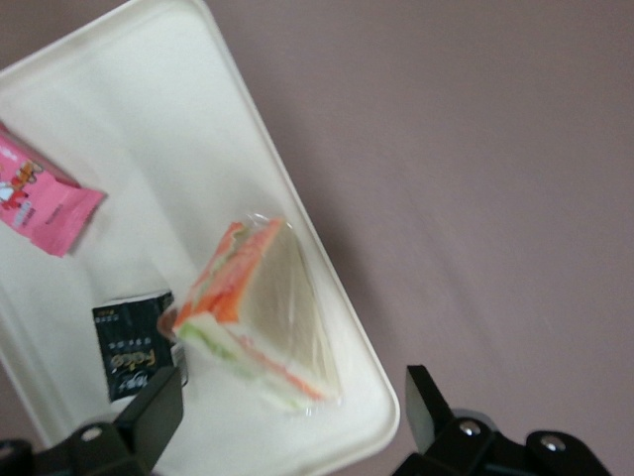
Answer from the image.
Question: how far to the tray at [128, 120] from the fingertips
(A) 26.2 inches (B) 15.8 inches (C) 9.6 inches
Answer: C

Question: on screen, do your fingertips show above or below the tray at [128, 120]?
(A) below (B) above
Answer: A

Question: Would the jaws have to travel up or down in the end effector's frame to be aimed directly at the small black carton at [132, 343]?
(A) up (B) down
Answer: B

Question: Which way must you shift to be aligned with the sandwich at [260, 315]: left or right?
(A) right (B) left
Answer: B

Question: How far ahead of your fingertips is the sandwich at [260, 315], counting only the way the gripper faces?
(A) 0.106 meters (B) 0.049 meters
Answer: B

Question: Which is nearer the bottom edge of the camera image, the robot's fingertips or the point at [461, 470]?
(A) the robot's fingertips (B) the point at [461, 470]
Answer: B

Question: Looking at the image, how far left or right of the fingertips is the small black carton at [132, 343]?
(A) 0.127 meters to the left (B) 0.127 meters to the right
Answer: A

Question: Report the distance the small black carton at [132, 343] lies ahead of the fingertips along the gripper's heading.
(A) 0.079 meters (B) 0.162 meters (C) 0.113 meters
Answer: C

